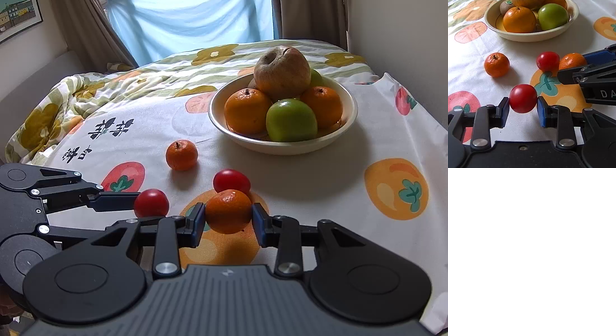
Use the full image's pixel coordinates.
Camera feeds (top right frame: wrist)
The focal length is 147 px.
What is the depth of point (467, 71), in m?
0.245
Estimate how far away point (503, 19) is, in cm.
25.7
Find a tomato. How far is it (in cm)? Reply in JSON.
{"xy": [523, 98], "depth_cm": 14.2}
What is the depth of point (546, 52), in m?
0.215
